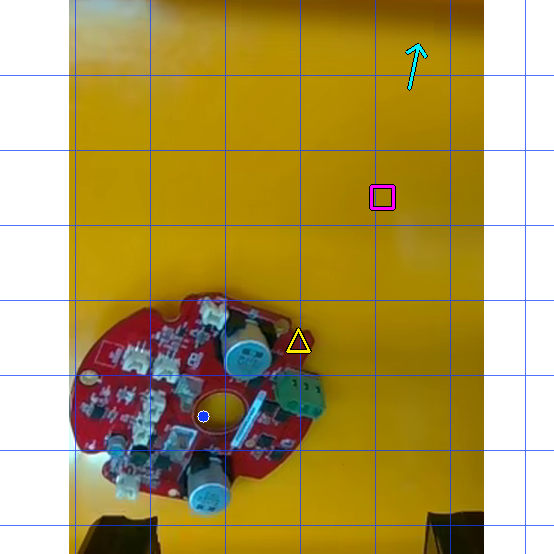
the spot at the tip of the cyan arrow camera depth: 183 mm
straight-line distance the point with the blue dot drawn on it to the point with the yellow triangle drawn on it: 48 mm
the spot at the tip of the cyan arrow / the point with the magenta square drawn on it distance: 51 mm
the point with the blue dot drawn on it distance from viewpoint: 229 mm
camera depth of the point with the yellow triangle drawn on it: 218 mm
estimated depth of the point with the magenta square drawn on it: 203 mm
